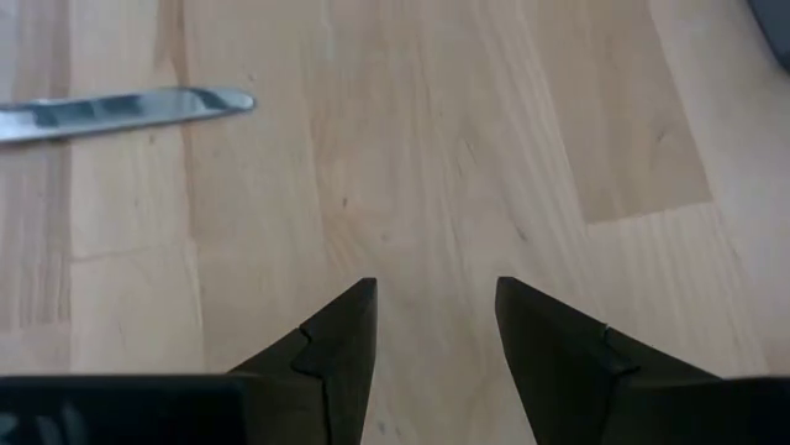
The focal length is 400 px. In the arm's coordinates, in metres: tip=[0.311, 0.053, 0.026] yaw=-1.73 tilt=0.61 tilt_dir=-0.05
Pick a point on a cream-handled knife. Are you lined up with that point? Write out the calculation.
Cream-handled knife: pixel (62, 118)
Spot straight below the gripper: (435, 300)
Gap right in the picture ≈ -0.143 m
Gap up in the picture ≈ 0.069 m
Picture right, in the arm's axes = (cos(yaw), sin(yaw)) = (cos(-1.73), sin(-1.73)) = (-0.159, -0.987)
Picture up, in the arm's axes = (-sin(yaw), cos(yaw)) = (0.987, -0.159)
Move = gap right × picture right + gap up × picture up = -0.143 × (-0.159, -0.987) + 0.069 × (0.987, -0.159) = (0.091, 0.130) m
New position = tip + move = (0.311, 0.053) + (0.091, 0.130) = (0.402, 0.183) m
Distance to move = √(0.091² + 0.130²) = 0.159 m
Lined up (within 0.02 m)? 0.159 ≥ 0.02, so no
